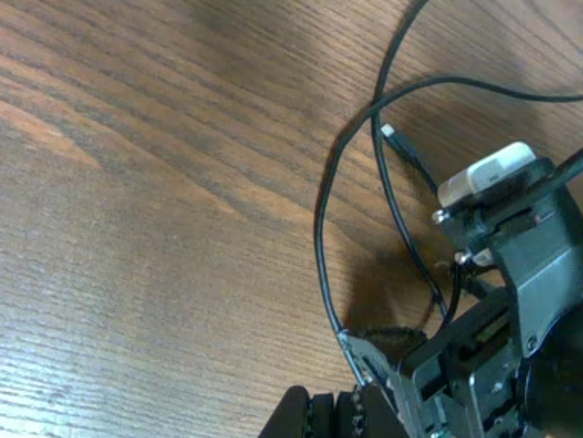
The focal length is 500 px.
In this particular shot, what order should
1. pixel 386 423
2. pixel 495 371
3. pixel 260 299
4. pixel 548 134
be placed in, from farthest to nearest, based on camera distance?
pixel 548 134
pixel 260 299
pixel 495 371
pixel 386 423

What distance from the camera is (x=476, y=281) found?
0.296m

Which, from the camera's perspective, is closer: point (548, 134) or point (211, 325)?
point (211, 325)

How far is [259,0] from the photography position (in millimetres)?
292

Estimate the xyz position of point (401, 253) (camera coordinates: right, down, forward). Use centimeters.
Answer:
(7.0, 2.2, 30.8)

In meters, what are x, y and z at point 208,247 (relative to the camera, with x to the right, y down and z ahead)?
(-0.043, 0.015, 0.269)

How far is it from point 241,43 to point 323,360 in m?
0.186

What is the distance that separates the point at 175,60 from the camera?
0.897ft

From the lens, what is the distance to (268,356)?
0.274 m

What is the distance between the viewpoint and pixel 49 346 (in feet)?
0.790

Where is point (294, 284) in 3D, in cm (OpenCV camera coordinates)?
(0.2, 3.7, 28.3)

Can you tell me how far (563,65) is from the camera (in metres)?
0.371

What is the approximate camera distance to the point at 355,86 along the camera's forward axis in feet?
1.011

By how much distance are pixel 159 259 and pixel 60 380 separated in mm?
72

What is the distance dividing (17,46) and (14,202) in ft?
0.245

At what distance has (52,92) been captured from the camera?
25.2 centimetres

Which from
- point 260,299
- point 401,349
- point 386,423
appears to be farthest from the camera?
point 260,299

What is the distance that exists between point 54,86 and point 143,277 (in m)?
0.102

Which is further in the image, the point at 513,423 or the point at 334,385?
the point at 334,385

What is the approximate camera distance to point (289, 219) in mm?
286

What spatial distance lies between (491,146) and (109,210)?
0.250 metres

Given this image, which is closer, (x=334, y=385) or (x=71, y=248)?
(x=71, y=248)

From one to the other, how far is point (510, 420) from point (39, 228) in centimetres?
23.0
